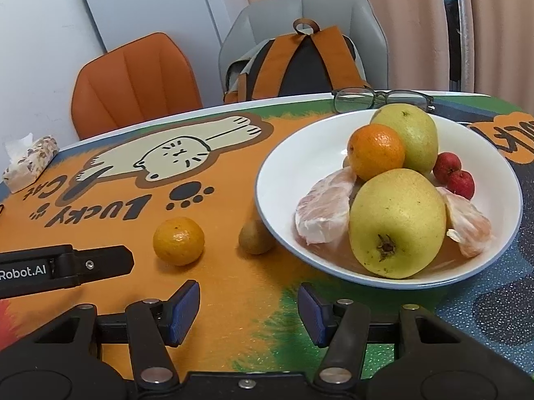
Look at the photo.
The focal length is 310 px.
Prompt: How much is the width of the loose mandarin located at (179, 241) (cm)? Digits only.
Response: 4.1

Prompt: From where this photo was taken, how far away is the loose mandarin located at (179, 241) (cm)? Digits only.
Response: 22.3

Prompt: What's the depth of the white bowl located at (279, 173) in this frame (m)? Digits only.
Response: 0.246

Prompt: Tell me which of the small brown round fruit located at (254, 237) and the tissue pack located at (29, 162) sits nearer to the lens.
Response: small brown round fruit

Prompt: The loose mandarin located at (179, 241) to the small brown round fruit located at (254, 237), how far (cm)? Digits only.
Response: 5.6

